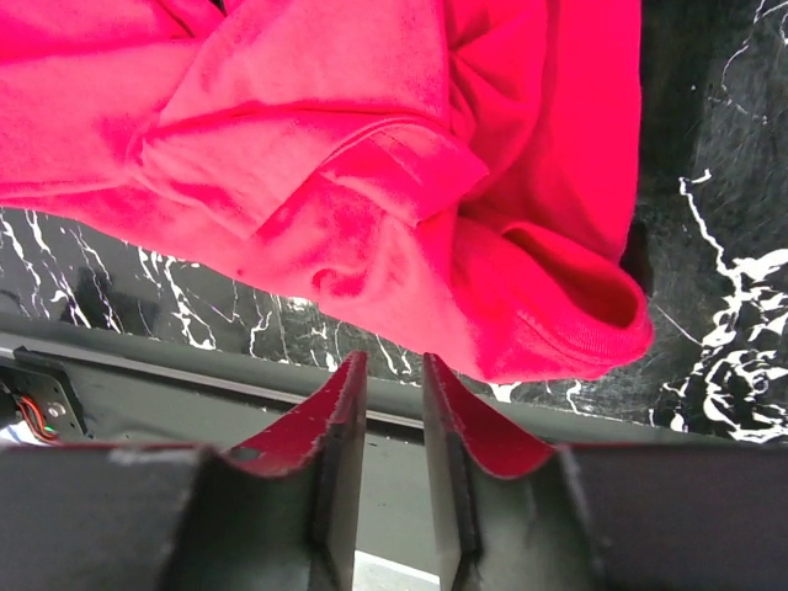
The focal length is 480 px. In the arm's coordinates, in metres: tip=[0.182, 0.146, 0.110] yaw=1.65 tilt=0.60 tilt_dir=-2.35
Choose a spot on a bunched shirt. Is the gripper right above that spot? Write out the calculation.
Bunched shirt: pixel (406, 185)
Spot straight below the gripper: (442, 304)
Offset right in the image: about -0.019 m
Offset up in the image: about 0.044 m
Image right, in the arm's axes = (cos(yaw), sin(yaw)) = (cos(1.65), sin(1.65)) = (-0.079, 0.997)
Image up, in the arm's axes = (-sin(yaw), cos(yaw)) = (-0.997, -0.079)
Move = offset right * image right + offset up * image up = -0.019 * (-0.079, 0.997) + 0.044 * (-0.997, -0.079) = (-0.042, -0.022) m
Target = tip + move = (0.182, 0.146) + (-0.042, -0.022) = (0.140, 0.124) m
Distance to move = sqrt((-0.042)^2 + (-0.022)^2) = 0.047 m
Lined up (within 0.02 m)? 0.047 >= 0.02, so no
